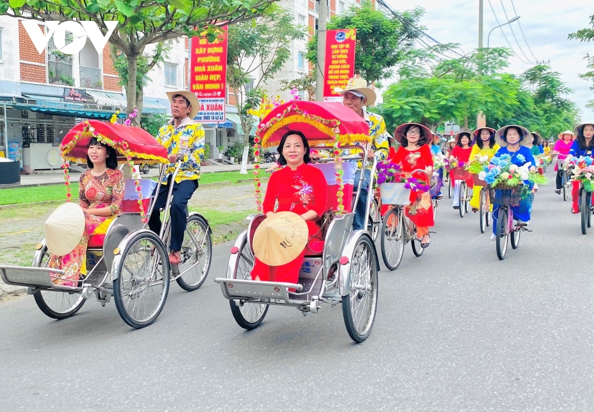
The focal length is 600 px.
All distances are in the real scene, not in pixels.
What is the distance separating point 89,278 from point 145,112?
88.4 feet

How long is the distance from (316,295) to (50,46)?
25901mm

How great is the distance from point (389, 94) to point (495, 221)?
11.7 meters

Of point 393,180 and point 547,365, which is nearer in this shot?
point 547,365

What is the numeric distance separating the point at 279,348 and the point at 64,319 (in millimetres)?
2113

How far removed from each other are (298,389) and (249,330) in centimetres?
132

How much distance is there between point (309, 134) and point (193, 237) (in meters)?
1.82

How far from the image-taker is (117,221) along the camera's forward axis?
510 centimetres

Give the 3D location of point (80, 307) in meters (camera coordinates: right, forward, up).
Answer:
(-1.98, 5.51, -0.92)

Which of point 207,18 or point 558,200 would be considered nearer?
point 207,18

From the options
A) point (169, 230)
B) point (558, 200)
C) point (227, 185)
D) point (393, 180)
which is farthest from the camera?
point (227, 185)

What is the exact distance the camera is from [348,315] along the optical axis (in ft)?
14.0

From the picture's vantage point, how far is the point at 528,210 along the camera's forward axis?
27.5 ft

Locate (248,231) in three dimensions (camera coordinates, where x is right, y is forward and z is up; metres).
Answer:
(-0.38, 4.74, -0.20)

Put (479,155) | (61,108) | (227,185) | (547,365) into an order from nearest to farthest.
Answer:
1. (547,365)
2. (479,155)
3. (227,185)
4. (61,108)

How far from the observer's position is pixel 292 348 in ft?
14.6

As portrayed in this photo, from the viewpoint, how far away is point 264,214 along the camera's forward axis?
4859 millimetres

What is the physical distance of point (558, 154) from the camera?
15.2 meters

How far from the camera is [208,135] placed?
4059 cm

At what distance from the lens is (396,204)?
7.23m

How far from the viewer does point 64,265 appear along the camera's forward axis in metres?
4.83

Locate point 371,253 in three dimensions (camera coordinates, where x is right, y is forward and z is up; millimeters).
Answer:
(613, 4957, -391)

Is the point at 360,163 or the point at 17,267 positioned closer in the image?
the point at 17,267
